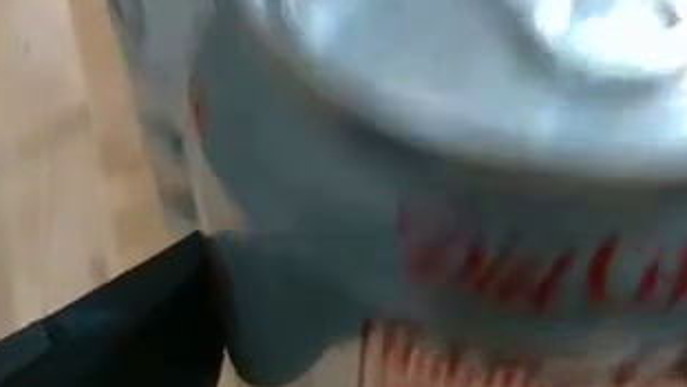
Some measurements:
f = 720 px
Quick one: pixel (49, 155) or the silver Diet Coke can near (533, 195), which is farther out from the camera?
pixel (49, 155)
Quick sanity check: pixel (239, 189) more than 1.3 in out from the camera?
Yes.
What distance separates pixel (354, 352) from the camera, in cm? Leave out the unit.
7
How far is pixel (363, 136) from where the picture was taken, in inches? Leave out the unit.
2
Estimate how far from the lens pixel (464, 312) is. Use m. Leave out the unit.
0.06
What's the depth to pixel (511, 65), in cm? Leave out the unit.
6
